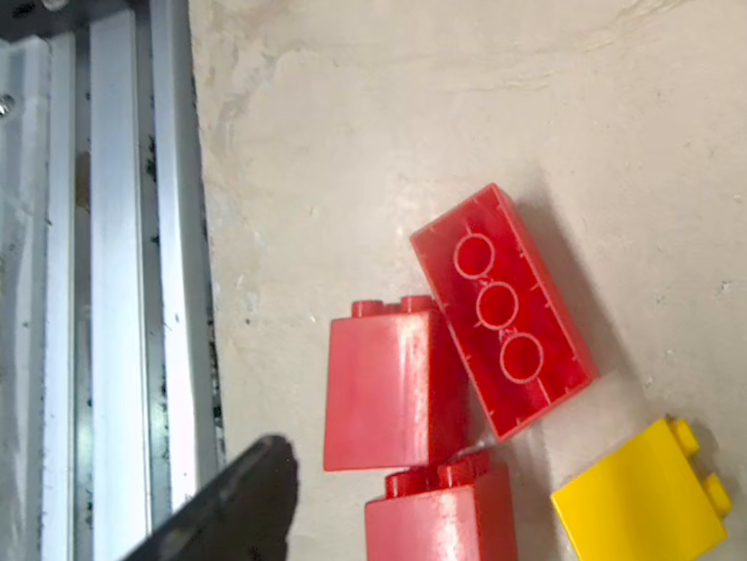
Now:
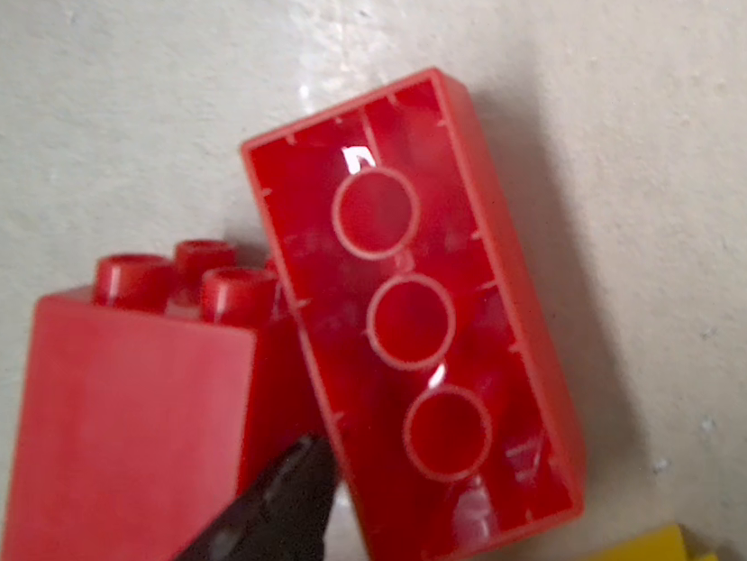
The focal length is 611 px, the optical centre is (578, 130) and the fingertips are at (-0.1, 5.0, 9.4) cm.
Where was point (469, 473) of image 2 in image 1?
[534, 377]
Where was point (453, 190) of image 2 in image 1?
[510, 241]
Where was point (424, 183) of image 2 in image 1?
[496, 239]
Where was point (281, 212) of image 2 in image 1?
[430, 265]
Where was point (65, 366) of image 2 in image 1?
[345, 351]
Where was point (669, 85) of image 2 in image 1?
[612, 173]
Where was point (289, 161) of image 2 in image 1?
[431, 239]
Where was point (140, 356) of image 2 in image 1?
[378, 338]
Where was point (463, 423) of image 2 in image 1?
[529, 352]
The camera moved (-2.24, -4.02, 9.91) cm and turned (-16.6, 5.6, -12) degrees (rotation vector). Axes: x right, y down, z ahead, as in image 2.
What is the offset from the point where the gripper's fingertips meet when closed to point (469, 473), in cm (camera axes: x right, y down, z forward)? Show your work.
In image 1: (534, 377)
Lens distortion: small
Without the rotation = (534, 377) rotated by (16.6, -5.6, 12) degrees = (448, 172)
Parallax in y = 172 - 473 = -301 px
Pixels from centre = 172 - 130 = 42 px
Depth = (focal length * move down - pixels from centre * move ahead) / parallax = (611 * (-4.02) - 42 * 9.91) / (-301) = (-2456.22 - 416.22) / (-301) = -2872.44 / (-301) = 9.5 cm
Right of the camera ~ -1.7 cm
Down from the camera ~ 5.0 cm
From the fingertips = (right, down, depth) - fingertips = (-1.7, 5.0, 9.5) - (-0.1, 5.0, 9.4) = (-1.6, 0.0, 0.1) cm
Between the fingers? yes
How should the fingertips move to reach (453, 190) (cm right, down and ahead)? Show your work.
In image 1: (510, 241)
Lens distortion: small
Without the rotation = (510, 241) rotated by (16.6, -5.6, 12) degrees = (446, 41)
Parallax in y = 41 - 190 = -149 px
Pixels from centre = 41 - 130 = -89 px
Depth = (focal length * move down - pixels from centre * move ahead) / parallax = (611 * (-4.02) - (-89) * 9.91) / (-149) = (-2456.22 - (-881.99)) / (-149) = -1574.23 / (-149) = 10.6 cm
Right of the camera = (x - centre x) * depth / focal length = (453 - 578) * 10.6 / 611 = -2.2 cm
Down from the camera = (y - centre y) * depth / focal length = (190 - 130) * 10.6 / 611 = 1.0 cm
From the fingertips = (right, down, depth) - fingertips = (-2.2, 1.0, 10.6) - (-0.1, 5.0, 9.4) = (-2.1, -4.0, 1.2) cm
Between the fingers? no
